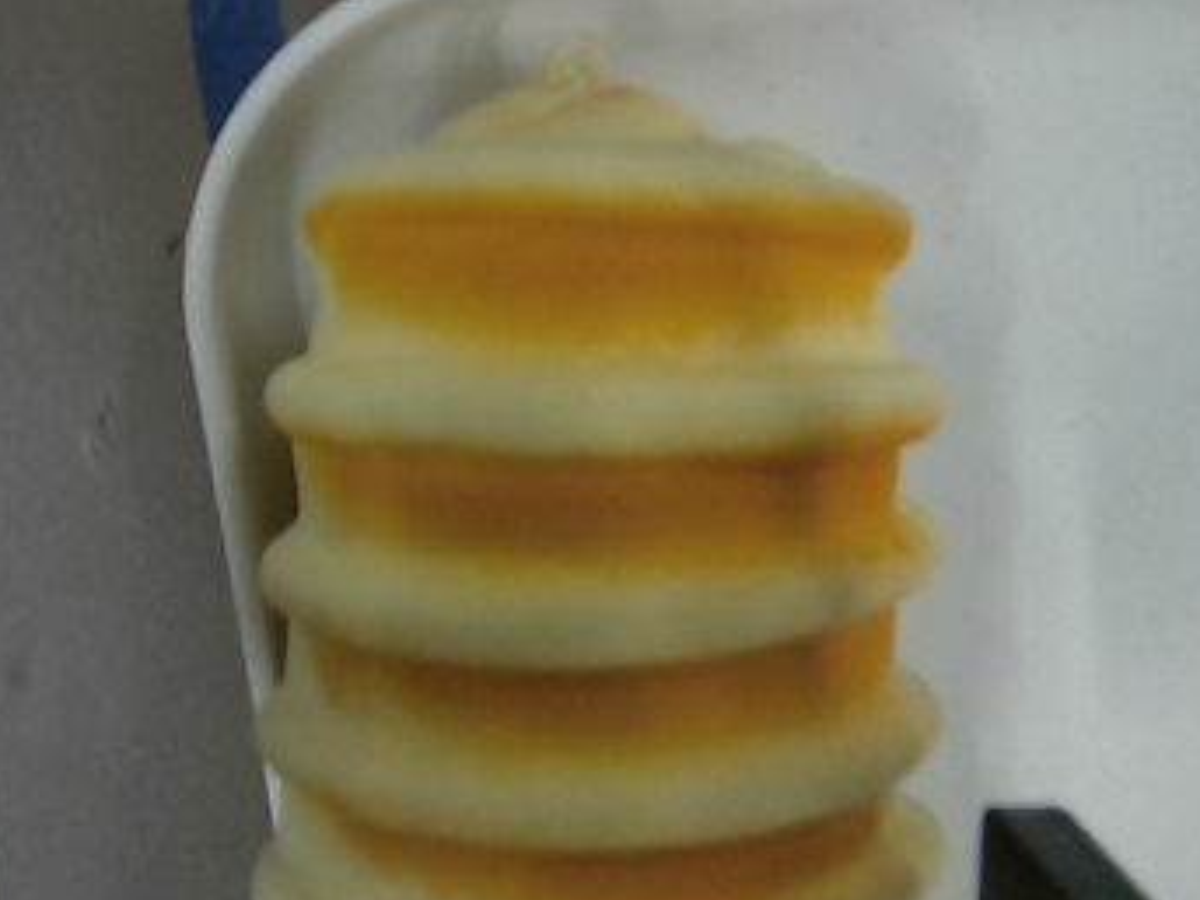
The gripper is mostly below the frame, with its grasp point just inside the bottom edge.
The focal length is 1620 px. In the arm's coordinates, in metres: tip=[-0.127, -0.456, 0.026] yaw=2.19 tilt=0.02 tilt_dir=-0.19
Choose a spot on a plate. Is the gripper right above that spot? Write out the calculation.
Plate: pixel (1152, 82)
Spot straight below the gripper: (477, 863)
Offset right in the image ≈ 0.073 m
Offset up in the image ≈ 0.075 m
Image right, in the arm's axes = (cos(yaw), sin(yaw)) = (cos(2.19), sin(2.19)) = (-0.580, 0.814)
Image up, in the arm's axes = (-sin(yaw), cos(yaw)) = (-0.814, -0.580)
Move = offset right · image right + offset up · image up = 0.073 · (-0.580, 0.814) + 0.075 · (-0.814, -0.580) = (-0.103, 0.016) m
New position = tip + move = (-0.127, -0.456) + (-0.103, 0.016) = (-0.230, -0.440) m
Distance to move = √((-0.103)² + 0.016²) = 0.104 m
Lined up (within 0.02 m)? 0.104 ≥ 0.02, so no
